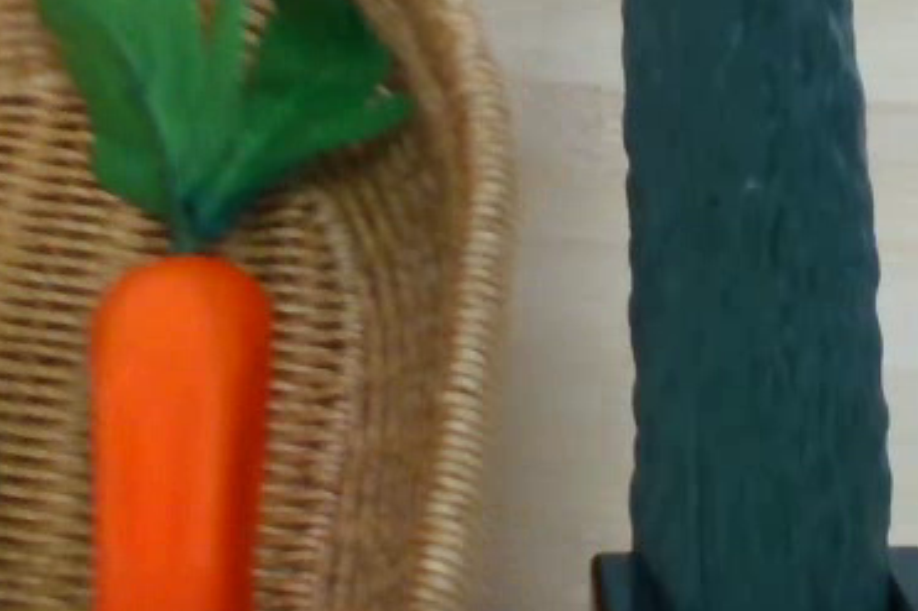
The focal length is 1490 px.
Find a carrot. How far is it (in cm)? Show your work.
Location: (184, 322)
Edge pixels: (95, 607), (251, 607)
Size in pixels = 251 - 95 = 156 px
Actual size ≈ 3.2 cm
Depth = focal length · actual size / size in pixels = 1490 · 3.2 / 156 = 30.6 cm
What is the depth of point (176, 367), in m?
0.322
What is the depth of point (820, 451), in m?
0.171
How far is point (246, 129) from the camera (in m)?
0.362
